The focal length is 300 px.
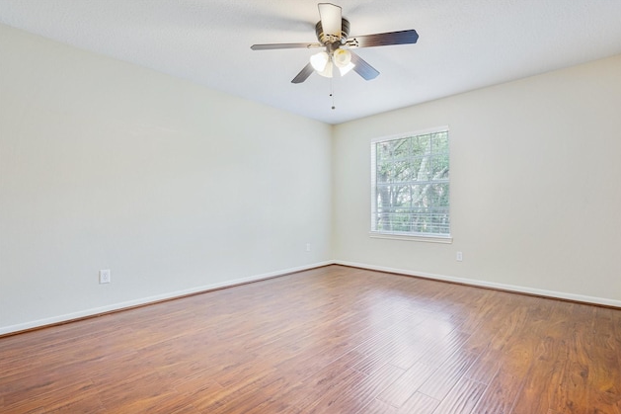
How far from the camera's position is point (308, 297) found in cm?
352

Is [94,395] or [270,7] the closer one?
[94,395]

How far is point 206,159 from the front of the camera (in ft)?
12.7

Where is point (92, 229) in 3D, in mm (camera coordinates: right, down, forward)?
(-2137, 223, 2971)

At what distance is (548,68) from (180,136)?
4.28 metres

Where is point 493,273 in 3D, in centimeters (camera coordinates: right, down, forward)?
(234, 85, 386)

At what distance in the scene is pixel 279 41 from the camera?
9.09 feet

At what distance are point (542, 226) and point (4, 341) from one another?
209 inches

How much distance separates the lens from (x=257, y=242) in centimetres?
444

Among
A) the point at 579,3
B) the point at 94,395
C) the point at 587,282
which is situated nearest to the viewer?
the point at 94,395

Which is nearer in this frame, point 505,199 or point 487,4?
point 487,4

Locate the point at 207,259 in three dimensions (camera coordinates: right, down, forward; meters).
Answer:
(-1.31, 0.67, 3.87)

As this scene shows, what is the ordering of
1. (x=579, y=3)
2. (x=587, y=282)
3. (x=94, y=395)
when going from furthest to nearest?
1. (x=587, y=282)
2. (x=579, y=3)
3. (x=94, y=395)

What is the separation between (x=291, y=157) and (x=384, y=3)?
9.53 feet

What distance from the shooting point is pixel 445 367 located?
196 cm

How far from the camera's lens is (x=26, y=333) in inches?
101

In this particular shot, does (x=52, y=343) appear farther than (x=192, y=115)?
No

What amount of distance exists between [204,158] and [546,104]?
13.5 ft

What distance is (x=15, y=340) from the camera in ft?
7.98

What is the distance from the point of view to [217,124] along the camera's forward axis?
400 centimetres

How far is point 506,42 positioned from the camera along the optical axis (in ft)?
9.21

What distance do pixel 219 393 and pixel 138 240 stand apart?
7.14ft

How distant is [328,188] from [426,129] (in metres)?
1.95
